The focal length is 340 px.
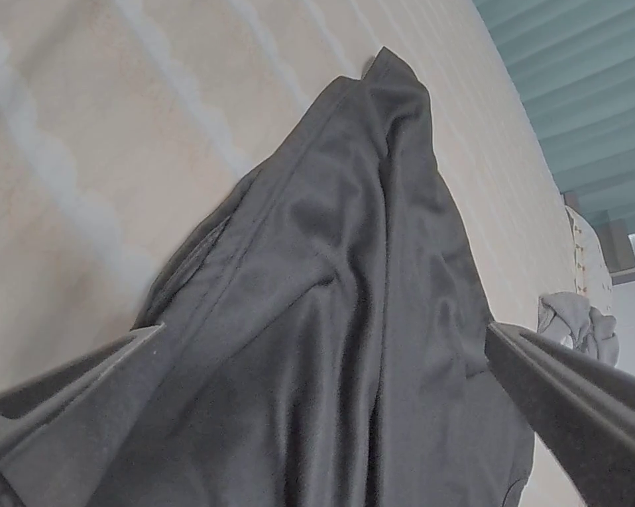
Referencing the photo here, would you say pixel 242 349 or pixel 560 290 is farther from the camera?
pixel 560 290

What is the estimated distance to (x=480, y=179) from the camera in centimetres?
44.3

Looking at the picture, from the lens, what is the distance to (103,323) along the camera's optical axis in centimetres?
11.9

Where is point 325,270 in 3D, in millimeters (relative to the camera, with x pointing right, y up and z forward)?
(4, -10, 198)

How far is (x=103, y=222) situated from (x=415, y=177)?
23.6 cm

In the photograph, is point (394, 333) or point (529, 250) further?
point (529, 250)

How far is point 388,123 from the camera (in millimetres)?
252

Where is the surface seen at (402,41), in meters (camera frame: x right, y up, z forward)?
(0.102, 0.245, 0.343)

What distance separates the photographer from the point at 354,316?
21.1 centimetres

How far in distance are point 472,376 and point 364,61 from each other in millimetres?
320

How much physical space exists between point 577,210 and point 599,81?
2.215 ft

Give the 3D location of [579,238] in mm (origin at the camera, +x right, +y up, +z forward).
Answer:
(1014, 6, 1146)

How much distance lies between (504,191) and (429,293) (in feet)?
1.21

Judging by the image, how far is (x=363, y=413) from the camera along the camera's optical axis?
0.20 m

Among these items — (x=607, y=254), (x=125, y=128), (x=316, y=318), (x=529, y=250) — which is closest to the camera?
(x=125, y=128)

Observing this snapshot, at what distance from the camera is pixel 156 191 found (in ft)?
0.46

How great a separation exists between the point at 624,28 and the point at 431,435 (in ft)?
5.33

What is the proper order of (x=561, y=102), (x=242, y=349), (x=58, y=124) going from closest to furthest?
1. (x=58, y=124)
2. (x=242, y=349)
3. (x=561, y=102)

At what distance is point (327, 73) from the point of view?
231 mm

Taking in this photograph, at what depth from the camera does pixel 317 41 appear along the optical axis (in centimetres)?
22.8

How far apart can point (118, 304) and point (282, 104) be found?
0.472 ft

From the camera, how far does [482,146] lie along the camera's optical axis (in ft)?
1.61

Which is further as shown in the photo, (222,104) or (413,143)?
(413,143)
